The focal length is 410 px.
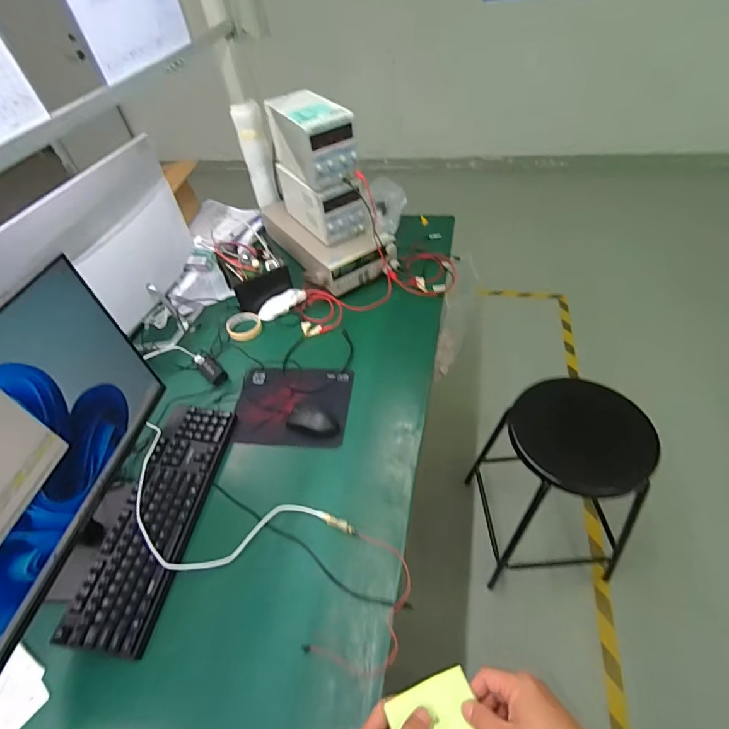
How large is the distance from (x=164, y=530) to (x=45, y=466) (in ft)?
0.728

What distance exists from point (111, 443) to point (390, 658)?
57.0cm

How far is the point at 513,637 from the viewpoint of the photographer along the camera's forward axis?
1220 mm

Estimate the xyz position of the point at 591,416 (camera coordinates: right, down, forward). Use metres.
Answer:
(0.561, 0.128, 1.008)

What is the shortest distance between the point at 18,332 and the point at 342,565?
0.578m

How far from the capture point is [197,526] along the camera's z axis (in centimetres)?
74.3

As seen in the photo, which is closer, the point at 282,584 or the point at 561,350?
the point at 282,584

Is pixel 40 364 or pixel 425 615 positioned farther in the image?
pixel 425 615

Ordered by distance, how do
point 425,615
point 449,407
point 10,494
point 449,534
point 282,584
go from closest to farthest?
point 10,494
point 282,584
point 425,615
point 449,534
point 449,407

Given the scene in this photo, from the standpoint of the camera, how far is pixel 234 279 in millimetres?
1124

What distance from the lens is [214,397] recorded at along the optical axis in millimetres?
963

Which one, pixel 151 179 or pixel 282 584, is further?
pixel 151 179

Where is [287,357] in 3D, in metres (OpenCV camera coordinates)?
(-0.194, -0.017, 1.027)

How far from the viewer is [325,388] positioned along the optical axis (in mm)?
944

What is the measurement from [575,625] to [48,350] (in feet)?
4.685

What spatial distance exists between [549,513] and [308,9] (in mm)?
1796

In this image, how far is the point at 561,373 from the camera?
78.88 inches

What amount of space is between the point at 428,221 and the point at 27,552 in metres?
1.330

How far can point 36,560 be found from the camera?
58.4 centimetres

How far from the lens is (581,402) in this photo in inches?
40.05

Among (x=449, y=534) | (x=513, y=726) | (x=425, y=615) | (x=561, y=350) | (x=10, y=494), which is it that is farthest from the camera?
(x=561, y=350)

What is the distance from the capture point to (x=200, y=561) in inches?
27.57

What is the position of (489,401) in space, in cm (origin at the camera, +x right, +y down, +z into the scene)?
(64.1, 18.9, 209.4)
